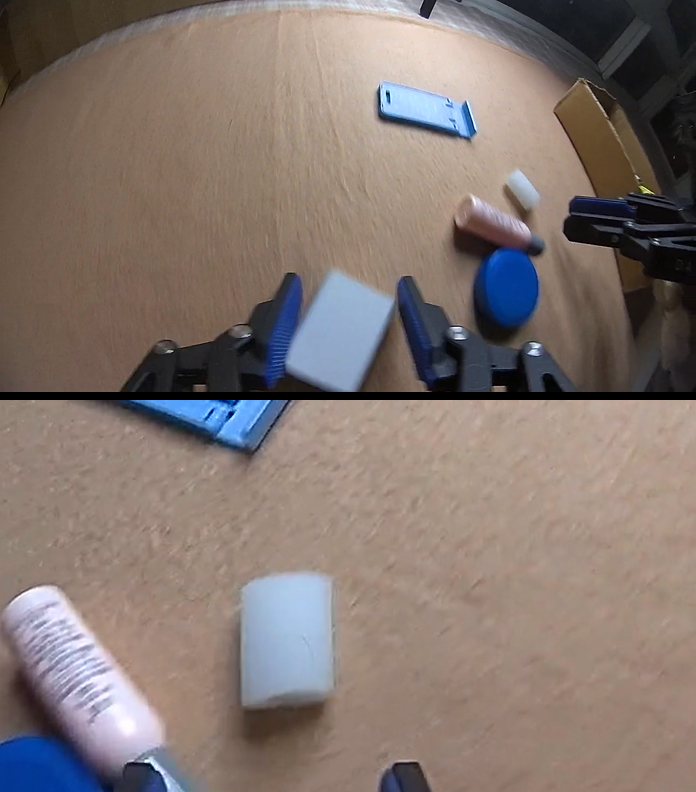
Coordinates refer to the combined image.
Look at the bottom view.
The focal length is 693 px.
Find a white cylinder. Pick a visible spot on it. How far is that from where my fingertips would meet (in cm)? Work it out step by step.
Where the fingertips would meet: pixel (279, 785), depth ≈ 12.9 cm
White cylinder: pixel (284, 640), depth ≈ 15.2 cm
Forward = object depth − fingertip depth = 15.2 − 12.9 = 2.3 cm
Right of the fingertips ≈ 0.2 cm
Down from the fingertips ≈ -2.7 cm
Straight-line distance = √(forward² + right² + down²) = √(2.3² + 0.2² + (-2.7)²) = 3.6 cm
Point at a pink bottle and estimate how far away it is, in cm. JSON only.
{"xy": [80, 679], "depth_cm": 15.9}
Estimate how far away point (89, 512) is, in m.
0.195
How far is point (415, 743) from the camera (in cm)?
14.6
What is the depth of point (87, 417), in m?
0.209
